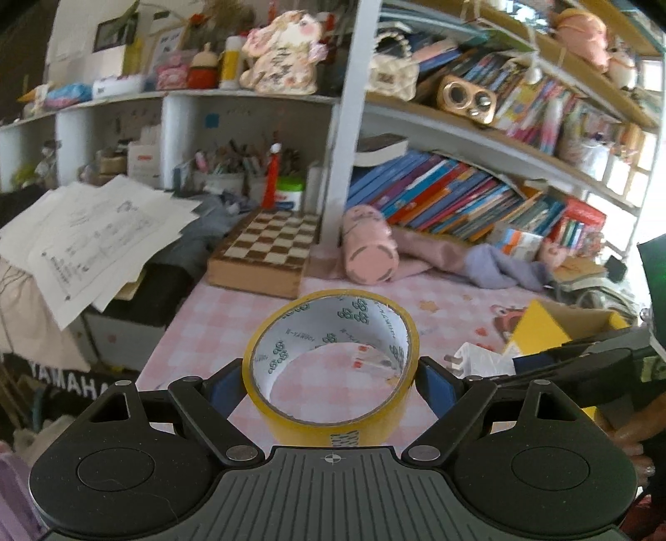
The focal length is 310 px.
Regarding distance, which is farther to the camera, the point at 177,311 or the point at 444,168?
the point at 444,168

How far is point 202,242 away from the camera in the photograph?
0.484m

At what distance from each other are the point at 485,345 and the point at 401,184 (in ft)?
1.357

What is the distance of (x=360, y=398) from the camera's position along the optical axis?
1.086 feet

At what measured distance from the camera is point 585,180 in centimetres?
57.1

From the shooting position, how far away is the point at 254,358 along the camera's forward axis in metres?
0.138

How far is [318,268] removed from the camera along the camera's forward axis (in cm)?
55.4

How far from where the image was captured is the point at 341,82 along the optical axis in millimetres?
553

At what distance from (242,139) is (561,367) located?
902 millimetres

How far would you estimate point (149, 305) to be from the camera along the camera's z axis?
1.274ft

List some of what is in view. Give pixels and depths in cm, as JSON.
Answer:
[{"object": "yellow tape roll", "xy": [333, 404], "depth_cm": 31.8}, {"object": "pink checked table", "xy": [233, 308], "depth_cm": 42.8}]

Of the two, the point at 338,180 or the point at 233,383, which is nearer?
the point at 233,383

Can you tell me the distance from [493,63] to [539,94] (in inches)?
5.89

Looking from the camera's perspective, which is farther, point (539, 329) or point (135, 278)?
point (135, 278)

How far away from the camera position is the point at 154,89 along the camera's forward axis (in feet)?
1.785

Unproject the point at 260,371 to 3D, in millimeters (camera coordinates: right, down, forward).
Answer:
(-35, 40, 141)

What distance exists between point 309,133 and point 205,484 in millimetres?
887

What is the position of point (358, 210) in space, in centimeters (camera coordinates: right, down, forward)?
(4.6, -15.1, 60.1)
